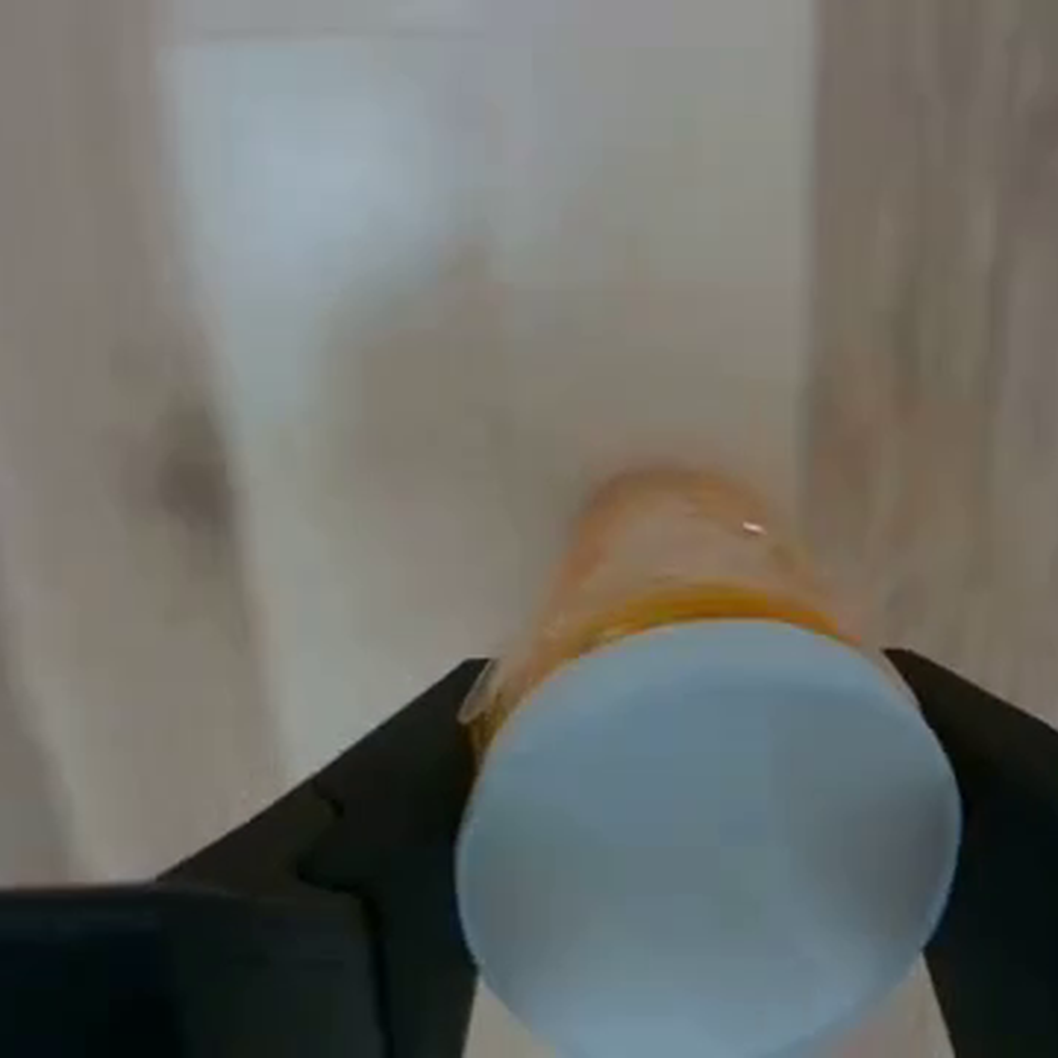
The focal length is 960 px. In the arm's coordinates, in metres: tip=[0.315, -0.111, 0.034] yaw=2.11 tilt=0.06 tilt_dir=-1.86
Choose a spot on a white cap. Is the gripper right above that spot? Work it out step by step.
White cap: pixel (518, 771)
Going straight down, the gripper lands at: (676, 705)
Offset right in the picture ≈ -0.014 m
Offset up in the picture ≈ 0.010 m (measured in the arm's xy plane; from this camera angle, the point appears below the landing spot)
Picture right, in the arm's axes = (cos(yaw), sin(yaw)) = (cos(2.11), sin(2.11)) = (-0.513, 0.858)
Picture up, in the arm's axes = (-sin(yaw), cos(yaw)) = (-0.858, -0.513)
Move = offset right * picture right + offset up * picture up = -0.014 * (-0.513, 0.858) + 0.010 * (-0.858, -0.513) = (-0.001, -0.017) m
Target = tip + move = (0.315, -0.111) + (-0.001, -0.017) = (0.314, -0.128) m
Distance to move = sqrt((-0.001)^2 + (-0.017)^2) = 0.017 m
Lined up (within 0.02 m)? 0.017 < 0.02, so yes
